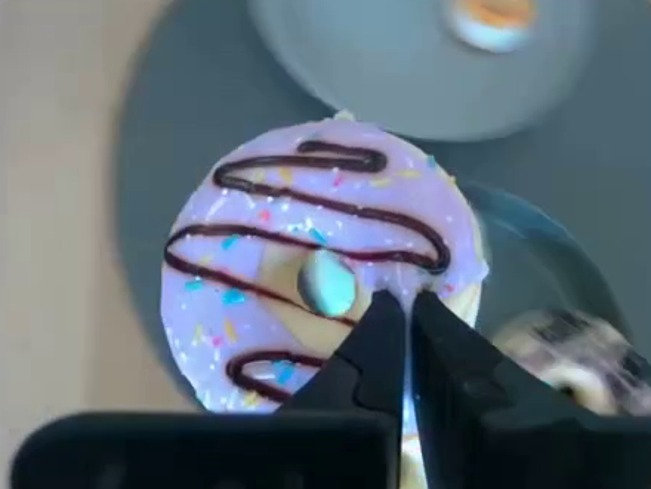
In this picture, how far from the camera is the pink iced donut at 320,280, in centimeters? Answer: ~11.7 cm
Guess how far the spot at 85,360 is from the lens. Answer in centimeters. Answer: ~23.1 cm
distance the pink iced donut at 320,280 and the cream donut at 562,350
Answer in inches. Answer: ~6.0 in
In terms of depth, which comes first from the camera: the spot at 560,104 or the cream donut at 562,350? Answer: The cream donut at 562,350
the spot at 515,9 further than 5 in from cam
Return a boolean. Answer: True
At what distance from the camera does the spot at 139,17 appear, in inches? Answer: ~10.6 in
